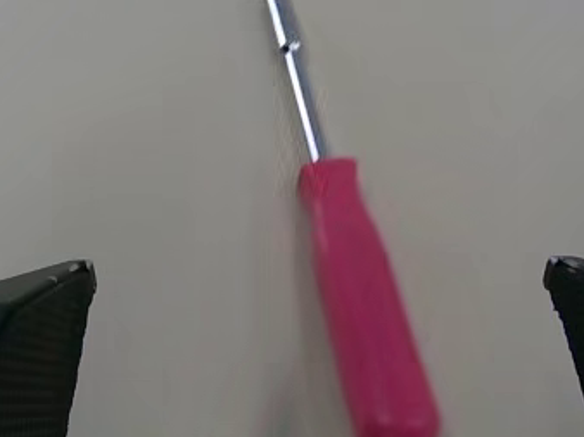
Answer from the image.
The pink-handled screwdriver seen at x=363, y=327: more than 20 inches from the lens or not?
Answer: nope
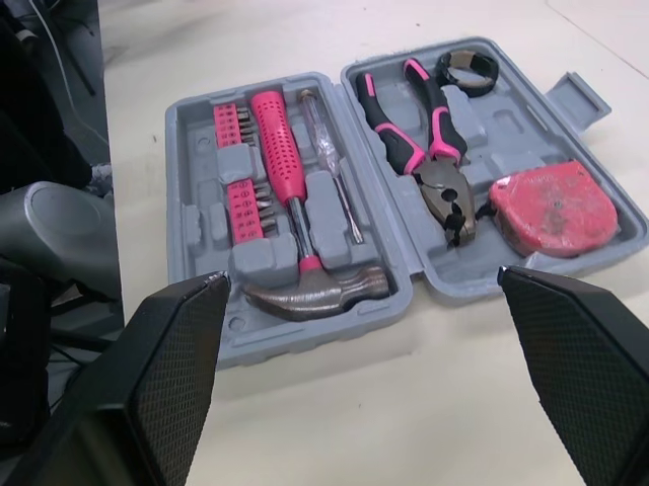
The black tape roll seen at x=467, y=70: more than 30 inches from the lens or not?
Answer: nope
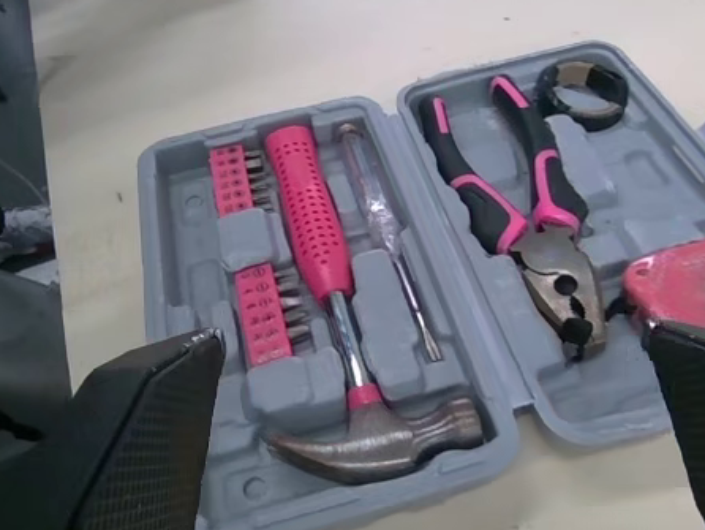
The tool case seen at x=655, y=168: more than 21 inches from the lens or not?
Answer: nope
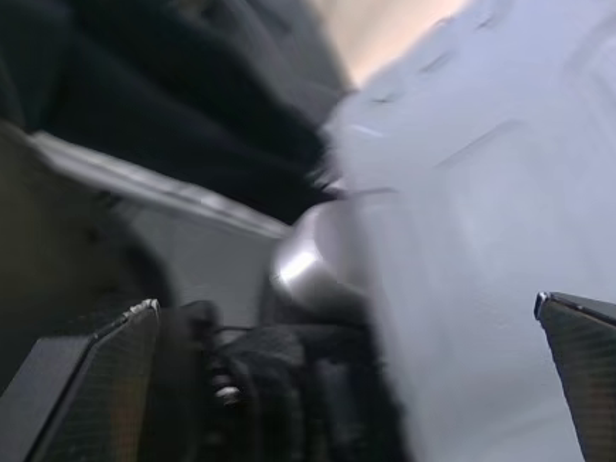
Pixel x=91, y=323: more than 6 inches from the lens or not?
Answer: nope
